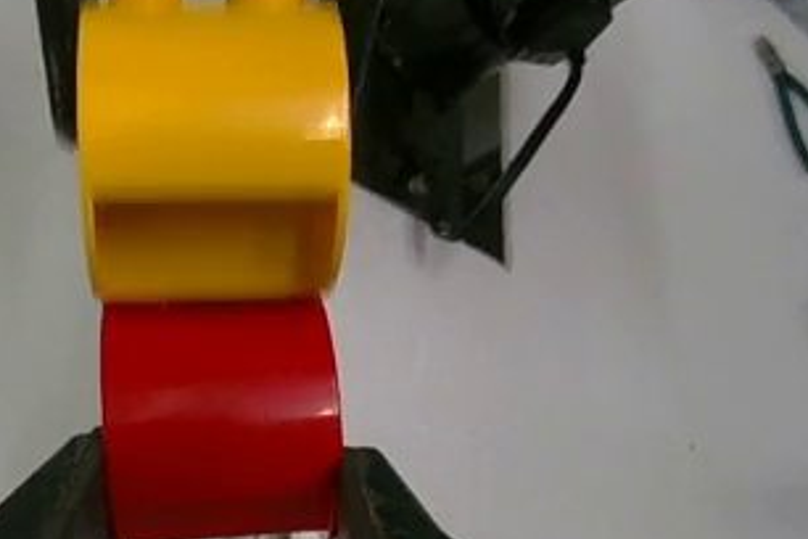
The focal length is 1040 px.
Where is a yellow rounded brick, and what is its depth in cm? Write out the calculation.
Pixel: (212, 101)
Edge pixels: (213, 3), (213, 299)
Size in the image = 299 - 3 = 296 px
Real size ≈ 3.8 cm
Distance = focal length · real size / size in the image = 1040 · 3.8 / 296 = 13.4 cm
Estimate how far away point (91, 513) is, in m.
0.12
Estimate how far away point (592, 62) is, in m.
0.69
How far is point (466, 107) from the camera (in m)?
0.58
